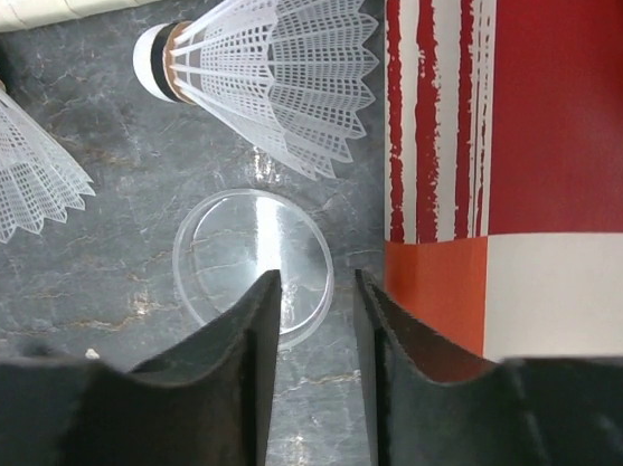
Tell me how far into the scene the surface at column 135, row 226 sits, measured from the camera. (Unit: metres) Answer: 0.188 metres
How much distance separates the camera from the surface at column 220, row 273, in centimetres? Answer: 18.3 centimetres
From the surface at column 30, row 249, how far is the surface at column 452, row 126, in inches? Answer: 7.6 inches
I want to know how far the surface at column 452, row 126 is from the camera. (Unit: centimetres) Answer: 13.4 centimetres
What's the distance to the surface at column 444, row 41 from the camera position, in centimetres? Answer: 12.9 centimetres
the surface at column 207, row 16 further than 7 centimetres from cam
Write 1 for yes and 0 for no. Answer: 1
